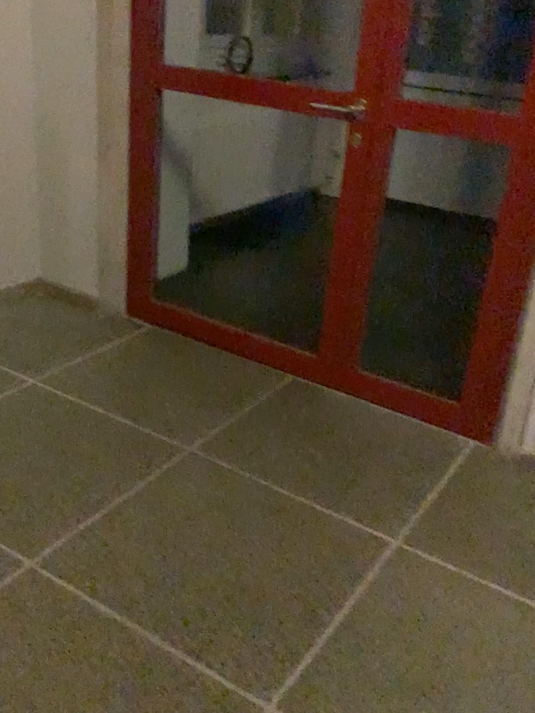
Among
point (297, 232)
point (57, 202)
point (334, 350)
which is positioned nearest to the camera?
point (334, 350)

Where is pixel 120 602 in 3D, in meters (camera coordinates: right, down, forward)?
(-0.36, 0.59, 1.95)

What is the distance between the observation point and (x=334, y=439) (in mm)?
2719

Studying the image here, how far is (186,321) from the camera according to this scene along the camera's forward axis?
3.33m

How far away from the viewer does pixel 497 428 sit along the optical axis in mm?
2704

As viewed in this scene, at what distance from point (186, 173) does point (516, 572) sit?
2741 millimetres

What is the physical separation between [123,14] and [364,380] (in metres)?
1.64

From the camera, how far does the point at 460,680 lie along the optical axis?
1.84m

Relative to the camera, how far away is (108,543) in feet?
6.99

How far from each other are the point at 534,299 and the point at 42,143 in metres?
2.17

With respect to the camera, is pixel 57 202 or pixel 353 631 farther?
pixel 57 202

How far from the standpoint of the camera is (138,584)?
201 centimetres

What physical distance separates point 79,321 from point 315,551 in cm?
168

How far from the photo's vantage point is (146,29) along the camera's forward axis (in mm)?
2876

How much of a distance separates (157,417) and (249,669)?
111 centimetres

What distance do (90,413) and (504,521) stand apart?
1.38 m

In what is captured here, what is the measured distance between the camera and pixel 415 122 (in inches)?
97.9

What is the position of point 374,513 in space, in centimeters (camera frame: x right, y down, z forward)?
(31, 46, 235)

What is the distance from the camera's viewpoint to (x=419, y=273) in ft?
14.2

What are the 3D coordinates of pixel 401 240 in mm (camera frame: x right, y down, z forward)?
(816, -711, 4803)

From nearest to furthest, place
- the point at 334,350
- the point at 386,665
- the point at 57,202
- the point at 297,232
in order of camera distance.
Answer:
the point at 386,665, the point at 334,350, the point at 57,202, the point at 297,232

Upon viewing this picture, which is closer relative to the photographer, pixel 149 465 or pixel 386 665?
pixel 386 665
